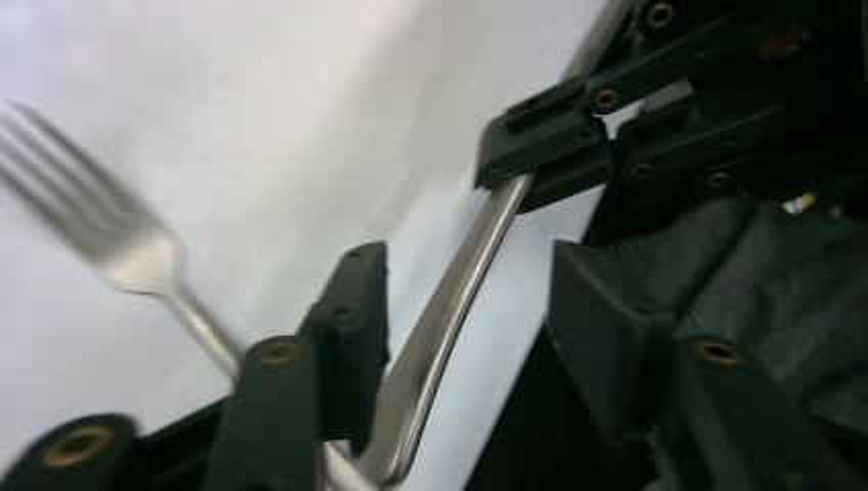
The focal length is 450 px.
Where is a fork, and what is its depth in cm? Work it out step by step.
Pixel: (91, 217)
Edges: (97, 268), (147, 212)
Apparent size = sqrt((147 - 97)**2 + (268 - 212)**2) = 75 px
Physical size ~ 2.3 cm
Distance = focal length * physical size / apparent size = 450 * 2.3 / 75 = 13.8 cm
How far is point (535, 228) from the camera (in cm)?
19.2
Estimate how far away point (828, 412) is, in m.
0.242
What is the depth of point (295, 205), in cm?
16.4
